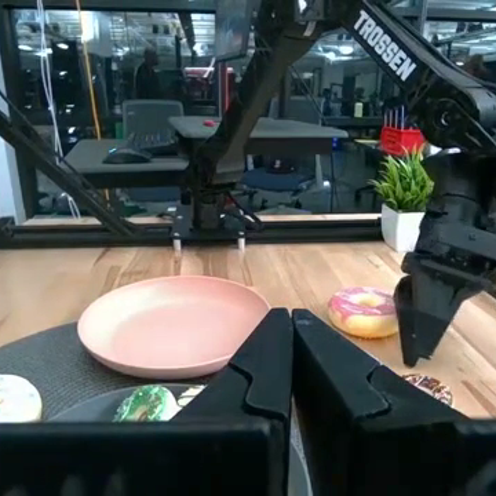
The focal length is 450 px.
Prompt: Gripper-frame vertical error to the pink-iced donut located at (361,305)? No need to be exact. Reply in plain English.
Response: Shift 7 inches down.

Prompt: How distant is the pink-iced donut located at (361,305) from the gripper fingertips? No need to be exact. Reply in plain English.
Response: It measures 16 inches.

